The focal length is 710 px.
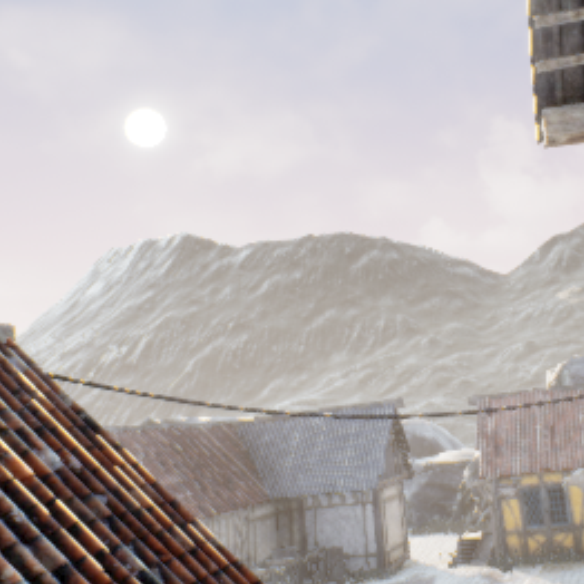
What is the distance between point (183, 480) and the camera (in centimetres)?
2591

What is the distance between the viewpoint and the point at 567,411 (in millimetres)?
26362

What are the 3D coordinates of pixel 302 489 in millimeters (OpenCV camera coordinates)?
(724, 7223, 28298)

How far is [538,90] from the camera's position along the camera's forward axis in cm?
526

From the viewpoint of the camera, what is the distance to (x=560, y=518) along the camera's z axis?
81.3 feet

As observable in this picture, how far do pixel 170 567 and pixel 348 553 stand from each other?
2373 centimetres

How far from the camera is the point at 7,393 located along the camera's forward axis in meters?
5.65

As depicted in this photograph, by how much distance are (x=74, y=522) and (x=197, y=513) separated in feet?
67.8

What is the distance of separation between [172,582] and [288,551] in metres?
24.0

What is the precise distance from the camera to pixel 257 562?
90.2 ft

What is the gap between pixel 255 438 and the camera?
103 ft

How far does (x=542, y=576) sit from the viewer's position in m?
22.6

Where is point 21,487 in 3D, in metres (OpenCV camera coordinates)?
(-1.47, 1.08, 4.66)

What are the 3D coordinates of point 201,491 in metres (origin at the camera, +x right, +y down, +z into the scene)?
(-2.65, 6.49, 25.96)

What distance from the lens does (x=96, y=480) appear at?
5358mm
